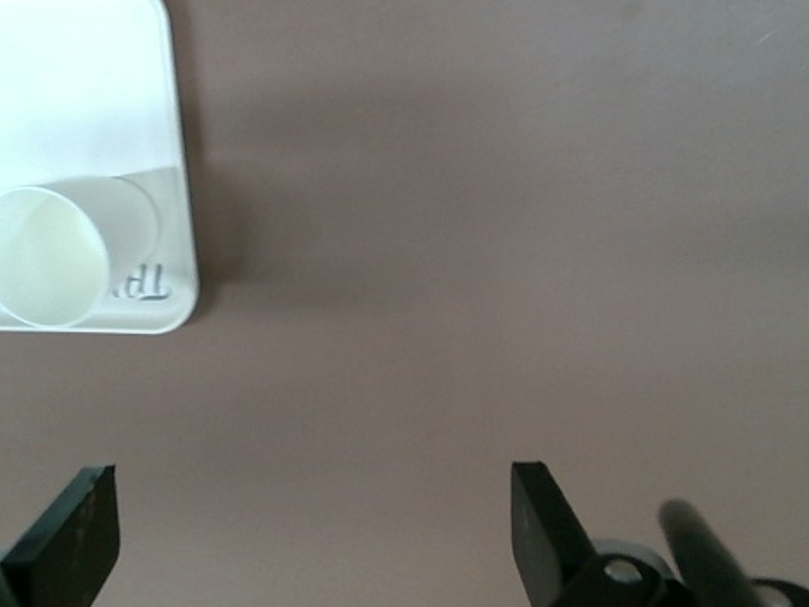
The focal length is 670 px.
Is the cup left or right of the robot hand? Answer in a sentence.
In the photo, the cup is found to the left of the gripper.
From what the wrist cam shows, up or down to be dead-on the cup? Answer in a sentence.
In the camera picture, the jaws need to travel toward the cup by going up.
How far is the cup beyond where the jaws currently end, along the gripper axis? Answer in a sentence.
Counting only the direction the gripper points, the cup is ahead of the jaw tips by 0.215 m.
